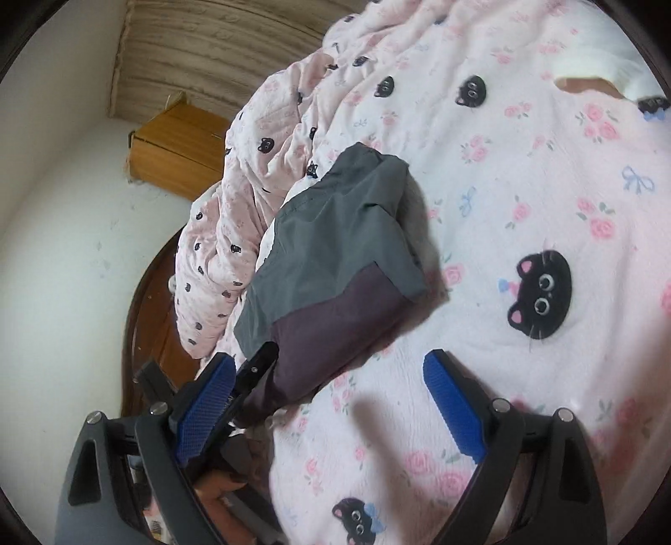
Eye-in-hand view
- how far is the spot at <245, 489> from the spot at <248, 379> in real life
Answer in millimetres. Roughly is fine.
= 123
- Give the depth of the spot at <468, 462> relative to the camera. Answer in millimetres. Roughly is fine.
= 68
- Could you work out the distance between the spot at <464, 142> and the spot at <468, 462>, in millimetres? Roughly is fine.
= 183
- As seen in the photo, which lies farther from the camera: the spot at <245, 489> or the spot at <464, 142>?
= spot at <245, 489>
- depth of the spot at <112, 232>
Answer in millimetres. Roughly is fine.
= 1364
- how about the spot at <248, 379>, is it farther than 400 millimeters from the camera
Write 1 for yes and 0 for no.
= 0
- How far into the scene is the spot at <210, 74>, counting from the camera, in millimetres? Roughly is fine.
= 1430
- How far off is the spot at <517, 428> from whoever took this picture, in millimetres? Roughly is fine.
= 52
